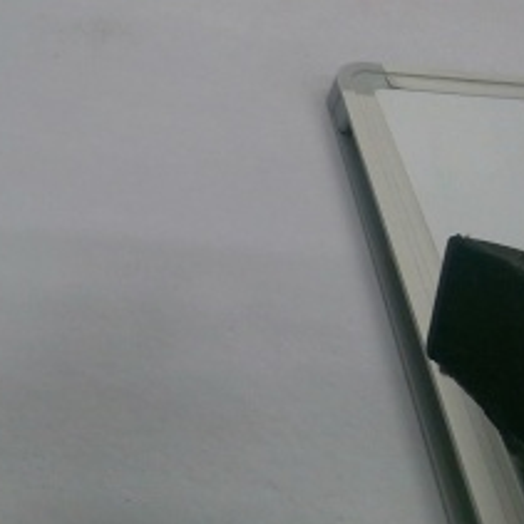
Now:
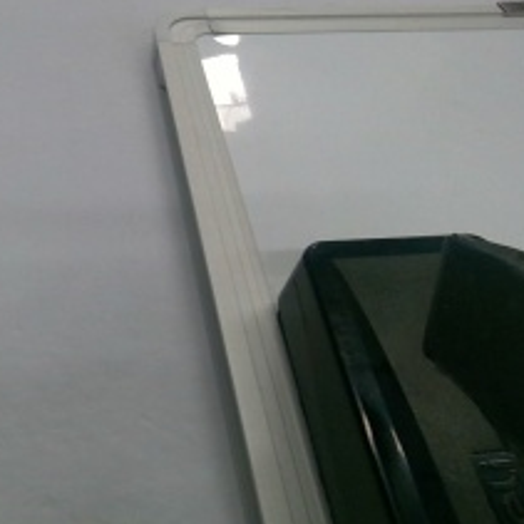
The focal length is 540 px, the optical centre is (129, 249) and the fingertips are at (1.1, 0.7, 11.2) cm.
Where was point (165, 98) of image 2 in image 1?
[349, 142]
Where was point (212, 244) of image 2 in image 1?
[411, 282]
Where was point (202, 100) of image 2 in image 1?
[388, 148]
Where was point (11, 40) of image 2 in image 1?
[198, 74]
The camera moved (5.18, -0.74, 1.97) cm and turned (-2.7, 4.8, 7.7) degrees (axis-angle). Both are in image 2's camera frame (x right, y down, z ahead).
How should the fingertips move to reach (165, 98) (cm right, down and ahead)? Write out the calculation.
In image 1: (349, 142)
Lens distortion: small
With the camera's turn undone = (349, 142) rotated by (2.7, -4.8, -7.7) degrees = (283, 94)
Parallax in x = 283 - 165 = 118 px
Pixels from centre = 283 - 129 = 154 px
Depth = (focal length × move right - pixels from centre × move ahead) / parallax = (540 × 5.18 - 154 × 1.97) / 118 = (2797.2 - 303.38) / 118 = 2493.82 / 118 = 21.1 cm
Right of the camera = (x - centre x) × depth / focal length = (165 - 129) × 21.1 / 540 = 1.4 cm
Down from the camera = (y - centre y) × depth / focal length = (98 - 249) × 21.1 / 540 = -5.9 cm
Offset = (right, down, depth) - fingertips = (1.4, -5.9, 21.1) - (1.1, 0.7, 11.2) = (0.3, -6.6, 9.9) cm
Would the fingertips close on that exact spot? no
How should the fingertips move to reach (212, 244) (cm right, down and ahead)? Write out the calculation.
In image 1: (411, 282)
Lens distortion: small
With the camera's turn undone = (411, 282) rotated by (2.7, -4.8, -7.7) degrees = (356, 222)
Parallax in x = 356 - 212 = 144 px
Pixels from centre = 356 - 129 = 227 px
Depth = (focal length × move right - pixels from centre × move ahead) / parallax = (540 × 5.18 - 227 × 1.97) / 144 = (2797.2 - 447.19) / 144 = 2350.01 / 144 = 16.3 cm
Right of the camera = (x - centre x) × depth / focal length = (212 - 129) × 16.3 / 540 = 2.5 cm
Down from the camera = (y - centre y) × depth / focal length = (244 - 249) × 16.3 / 540 = -0.2 cm
Offset = (right, down, depth) - fingertips = (2.5, -0.2, 16.3) - (1.1, 0.7, 11.2) = (1.4, -0.9, 5.1) cm
Would the fingertips close on that exact spot? no
